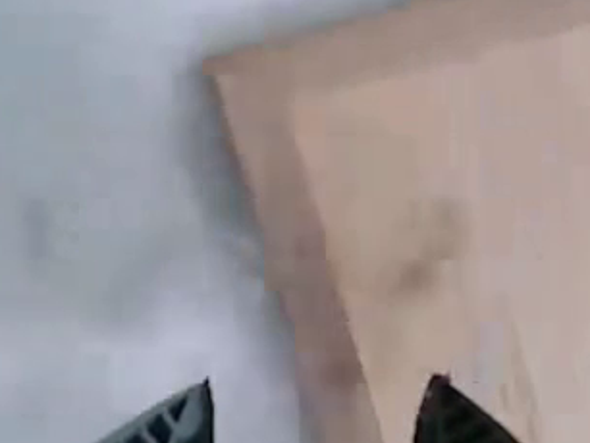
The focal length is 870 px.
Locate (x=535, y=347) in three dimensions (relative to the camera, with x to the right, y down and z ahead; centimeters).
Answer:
(3.8, 2.0, 14.0)

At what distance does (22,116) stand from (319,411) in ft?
0.206

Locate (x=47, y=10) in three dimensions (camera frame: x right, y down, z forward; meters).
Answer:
(-0.034, -0.029, 0.121)

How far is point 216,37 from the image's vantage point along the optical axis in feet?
0.408

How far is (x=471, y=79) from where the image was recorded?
0.427ft

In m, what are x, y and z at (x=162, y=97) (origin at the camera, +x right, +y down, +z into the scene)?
(-0.019, -0.018, 0.125)

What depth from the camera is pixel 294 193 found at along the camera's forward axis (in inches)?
5.03

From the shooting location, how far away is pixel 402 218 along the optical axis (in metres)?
0.133

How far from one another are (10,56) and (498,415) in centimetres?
9.2

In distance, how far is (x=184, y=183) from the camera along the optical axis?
0.418 ft

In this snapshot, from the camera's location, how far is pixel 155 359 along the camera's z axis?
132mm

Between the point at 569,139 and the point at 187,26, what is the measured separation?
5.9 cm

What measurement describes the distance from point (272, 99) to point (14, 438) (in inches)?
2.55

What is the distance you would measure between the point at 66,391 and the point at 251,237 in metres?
0.037

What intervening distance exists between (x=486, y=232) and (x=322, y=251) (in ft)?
0.083

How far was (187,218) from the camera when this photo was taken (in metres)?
0.129

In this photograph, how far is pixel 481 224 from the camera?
0.134 m

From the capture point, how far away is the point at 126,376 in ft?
0.433
